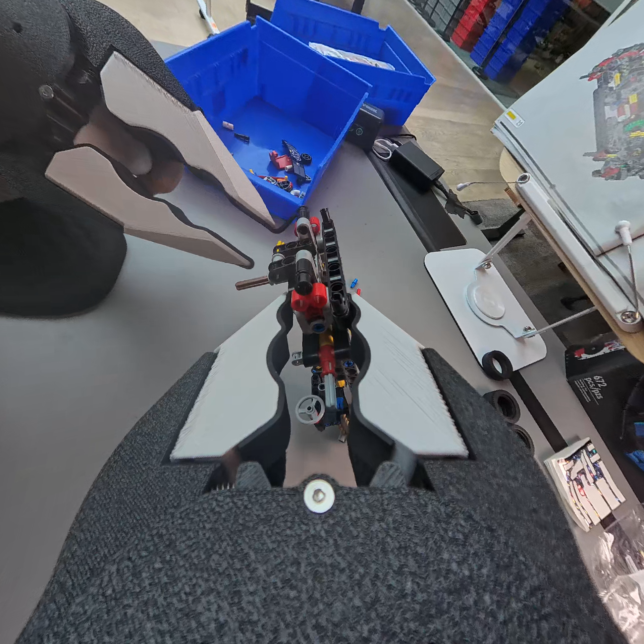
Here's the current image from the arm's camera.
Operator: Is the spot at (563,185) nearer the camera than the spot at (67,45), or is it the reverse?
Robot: The spot at (67,45).
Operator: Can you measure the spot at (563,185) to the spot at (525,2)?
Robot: Looks like 4730 millimetres.
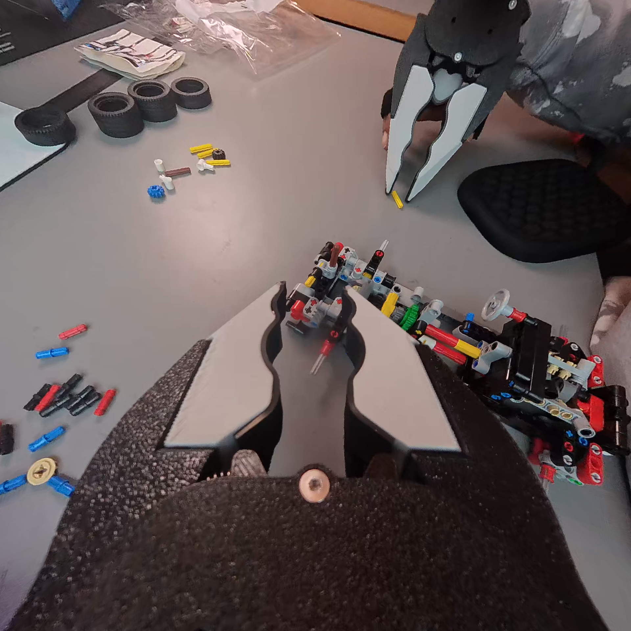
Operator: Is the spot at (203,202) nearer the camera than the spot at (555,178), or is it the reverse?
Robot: The spot at (203,202).
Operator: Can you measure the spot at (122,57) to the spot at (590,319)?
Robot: Looks like 576 millimetres.
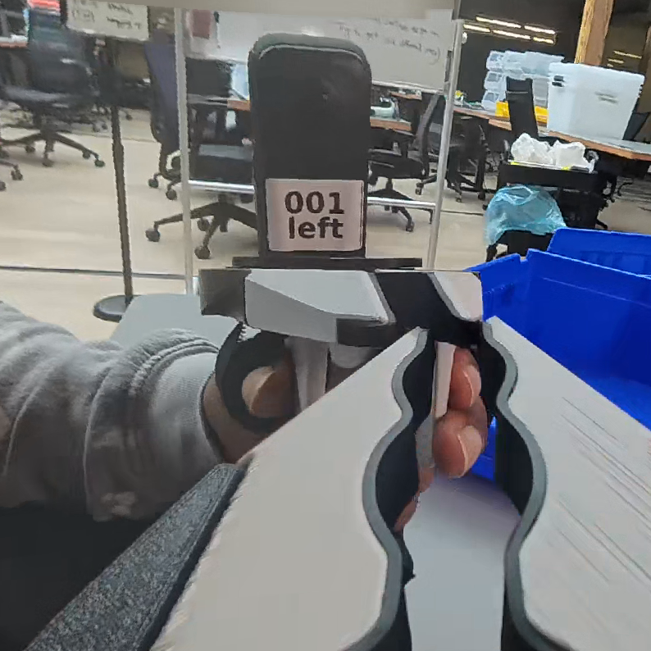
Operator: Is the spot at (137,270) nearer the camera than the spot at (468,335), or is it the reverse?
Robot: The spot at (468,335).
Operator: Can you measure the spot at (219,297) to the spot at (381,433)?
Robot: Looks like 120 millimetres.
